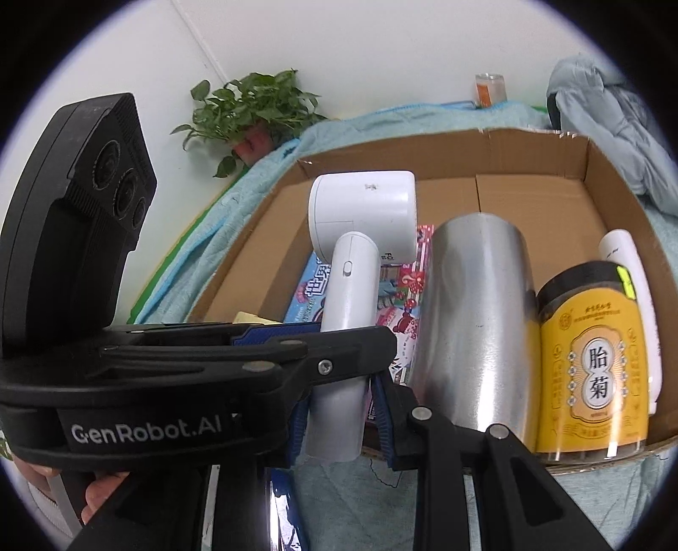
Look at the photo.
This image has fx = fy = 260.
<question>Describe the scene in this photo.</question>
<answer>A black gripper marked GenRobot.AI is holding a white handheld device that looks like a small hair dryer. Behind it is an open cardboard box with a shiny metal cylinder, a jar with a black lid, a white tube and some colourful packages. The box sits on pale blue-green fabric, with a plant and a white wall in the background.</answer>
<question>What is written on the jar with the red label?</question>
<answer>The jar's label is yellow, not red, and its large characters read 胎菊.</answer>
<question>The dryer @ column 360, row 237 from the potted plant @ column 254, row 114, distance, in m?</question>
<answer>0.682 m</answer>
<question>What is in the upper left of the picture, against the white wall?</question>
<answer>A leafy green potted plant</answer>
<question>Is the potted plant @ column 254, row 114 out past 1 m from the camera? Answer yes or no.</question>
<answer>no</answer>
